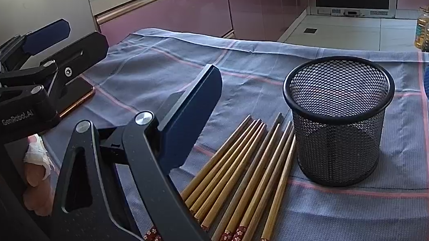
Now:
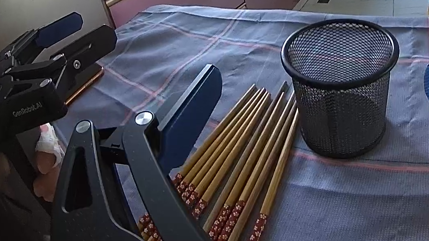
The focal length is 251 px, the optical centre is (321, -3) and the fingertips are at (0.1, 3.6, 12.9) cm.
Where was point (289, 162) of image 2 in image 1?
[287, 190]
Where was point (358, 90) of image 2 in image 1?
[356, 124]
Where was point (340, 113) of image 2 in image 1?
[338, 145]
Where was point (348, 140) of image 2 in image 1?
[345, 170]
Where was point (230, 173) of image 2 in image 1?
[230, 199]
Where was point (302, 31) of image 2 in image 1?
[302, 67]
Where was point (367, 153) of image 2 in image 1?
[363, 181]
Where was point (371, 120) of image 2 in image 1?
[366, 152]
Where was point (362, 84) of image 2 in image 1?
[361, 119]
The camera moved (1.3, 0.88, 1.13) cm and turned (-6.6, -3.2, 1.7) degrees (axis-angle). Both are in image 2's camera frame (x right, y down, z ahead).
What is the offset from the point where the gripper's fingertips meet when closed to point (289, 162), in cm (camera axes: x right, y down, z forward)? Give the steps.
In image 1: (287, 190)
Lens distortion: significant, but it mostly cancels in the depth
Corrected for the turn = (287, 190) rotated by (6.6, 3.2, -1.7) degrees = (308, 147)
Shift in x = 308 - 289 = 19 px
Pixels from centre = 308 - 321 = -13 px
Depth = (focal length × move right - pixels from centre × move ahead) / shift = (251 × 1.3 - (-13) × 1.13) / 19 = (326.3 - (-14.69)) / 19 = 340.99 / 19 = 17.9 cm
Right of the camera ≈ -2.8 cm
Down from the camera ≈ 14.2 cm
Offset = (right, down, depth) - fingertips = (-2.8, 14.2, 17.9) - (0.1, 3.6, 12.9) = (-2.9, 10.6, 5.0) cm
Between the fingers? no
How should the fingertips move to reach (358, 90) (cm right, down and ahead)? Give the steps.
In image 1: (356, 124)
Lens distortion: too large to triangulate
Depth ≈ 15.6 cm
Right of the camera ≈ 2.4 cm
Down from the camera ≈ 6.2 cm
Offset = (right, down, depth) - fingertips = (2.4, 6.2, 15.6) - (0.1, 3.6, 12.9) = (2.3, 2.6, 2.7) cm
Between the fingers? no
